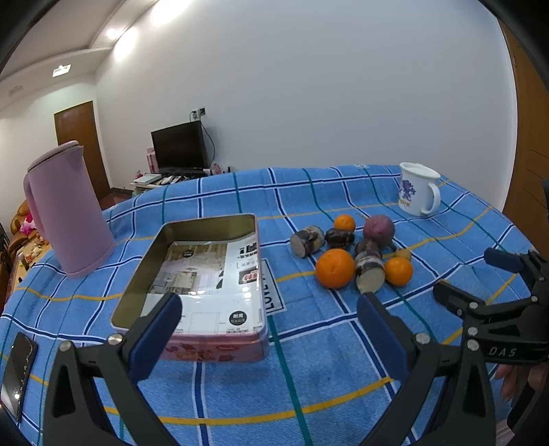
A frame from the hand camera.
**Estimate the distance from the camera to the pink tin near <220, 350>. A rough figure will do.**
Close to 151 millimeters.

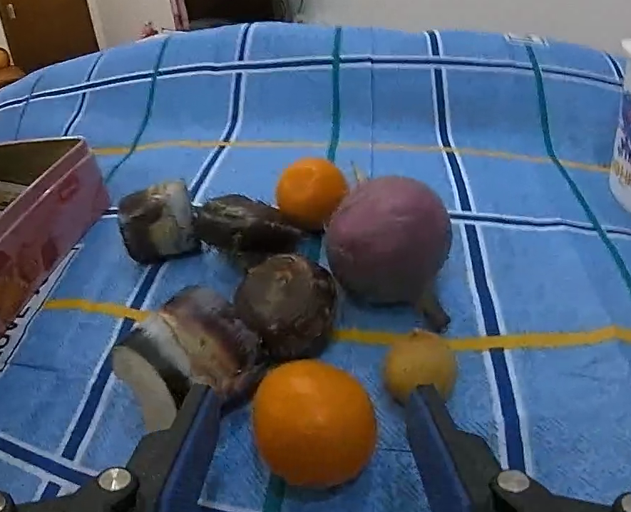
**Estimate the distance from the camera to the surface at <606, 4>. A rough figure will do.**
Close to 784 millimeters.

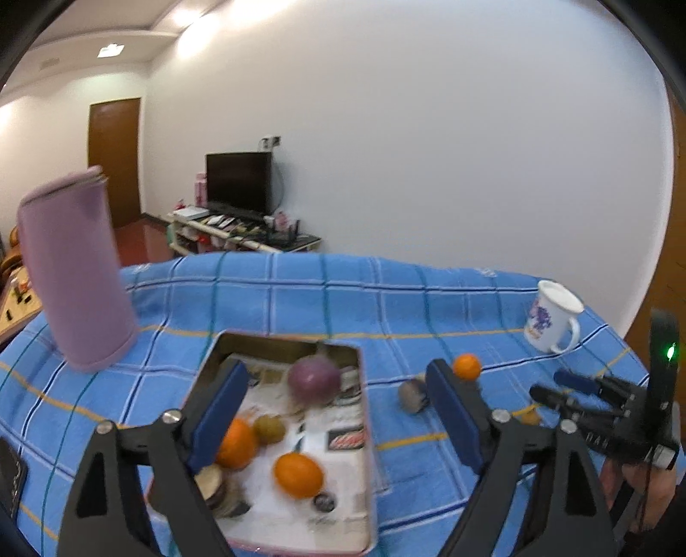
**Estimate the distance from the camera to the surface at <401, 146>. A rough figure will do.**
Close to 1183 millimeters.

